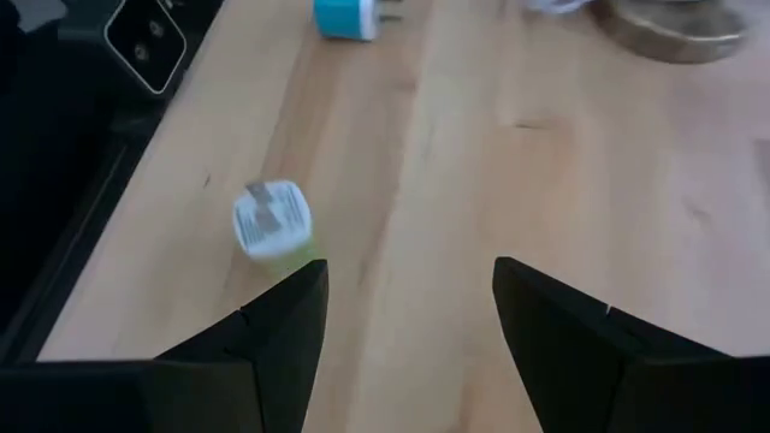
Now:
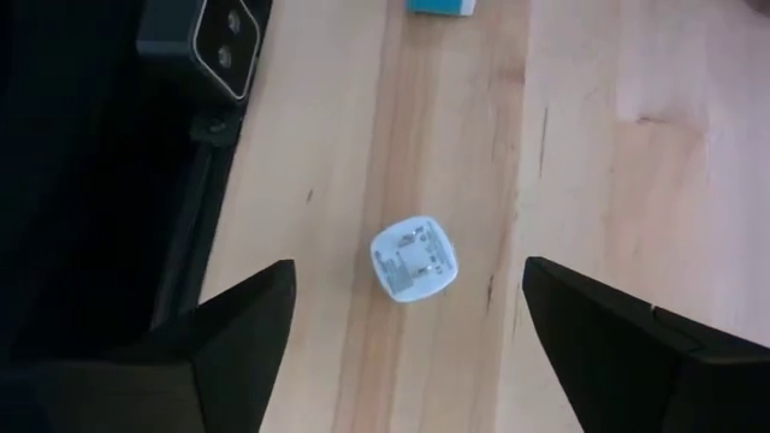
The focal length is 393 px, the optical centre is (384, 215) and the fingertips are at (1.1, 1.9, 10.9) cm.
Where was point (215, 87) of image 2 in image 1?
[128, 75]
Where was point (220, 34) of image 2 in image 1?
[138, 33]
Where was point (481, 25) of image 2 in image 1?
[383, 49]
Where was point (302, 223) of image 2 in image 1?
[196, 203]
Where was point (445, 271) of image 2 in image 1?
[298, 230]
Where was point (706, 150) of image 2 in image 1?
[575, 153]
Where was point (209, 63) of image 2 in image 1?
[122, 51]
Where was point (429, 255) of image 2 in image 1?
[284, 214]
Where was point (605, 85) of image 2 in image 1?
[487, 98]
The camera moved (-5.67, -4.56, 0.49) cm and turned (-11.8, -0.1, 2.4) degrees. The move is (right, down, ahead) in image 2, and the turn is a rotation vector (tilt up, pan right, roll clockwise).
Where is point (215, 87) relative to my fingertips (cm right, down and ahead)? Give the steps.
Same point in image 1: (128, 75)
Lens distortion: small
Without the rotation = (128, 75) rotated by (11.8, 0.1, -2.4) degrees = (95, -12)
Shift in x = 95 − 215 = -120 px
Pixels from centre = 95 − 384 = -289 px
Depth = (focal length × move right − pixels from centre × move ahead) / shift = (393 × (-5.67) − (-289) × 0.49) / (-120) = (-2228.31 − (-141.61)) / (-120) = -2086.7 / (-120) = 17.4 cm
Right of the camera = (x − centre x) × depth / focal length = (215 − 384) × 17.4 / 393 = -7.5 cm
Down from the camera = (y − centre y) × depth / focal length = (87 − 215) × 17.4 / 393 = -5.7 cm
Offset = (right, down, depth) − fingertips = (-7.5, -5.7, 17.4) − (1.1, 1.9, 10.9) = (-8.6, -7.6, 6.5) cm
Between the fingers? no
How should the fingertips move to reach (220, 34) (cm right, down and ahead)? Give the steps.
Same point in image 1: (138, 33)
Lens distortion: small
Without the rotation = (138, 33) rotated by (11.8, 0.1, -2.4) degrees = (98, -64)
Shift in x = 98 − 220 = -122 px
Pixels from centre = 98 − 384 = -286 px
Depth = (focal length × move right − pixels from centre × move ahead) / shift = (393 × (-5.67) − (-286) × 0.49) / (-122) = (-2228.31 − (-140.14)) / (-122) = -2088.17 / (-122) = 17.1 cm
Right of the camera = (x − centre x) × depth / focal length = (220 − 384) × 17.1 / 393 = -7.1 cm
Down from the camera = (y − centre y) × depth / focal length = (34 − 215) × 17.1 / 393 = -7.9 cm
Offset = (right, down, depth) − fingertips = (-7.1, -7.9, 17.1) − (1.1, 1.9, 10.9) = (-8.2, -9.8, 6.2) cm
Between the fingers? no
